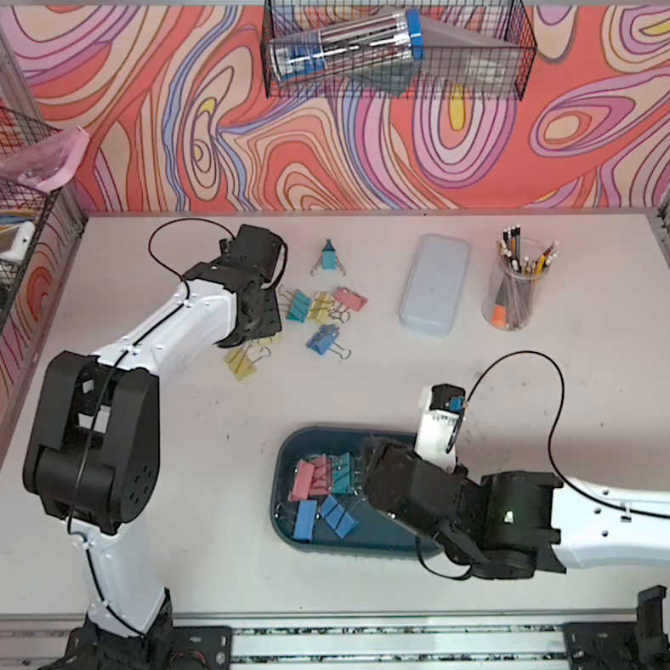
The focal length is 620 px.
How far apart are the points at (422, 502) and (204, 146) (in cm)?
81.4
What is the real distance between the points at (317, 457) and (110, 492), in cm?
43.4
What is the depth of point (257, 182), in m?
1.209
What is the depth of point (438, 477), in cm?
55.9
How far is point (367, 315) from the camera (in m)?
1.075
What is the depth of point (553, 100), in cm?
108.7
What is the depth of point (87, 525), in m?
0.525
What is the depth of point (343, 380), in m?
1.017
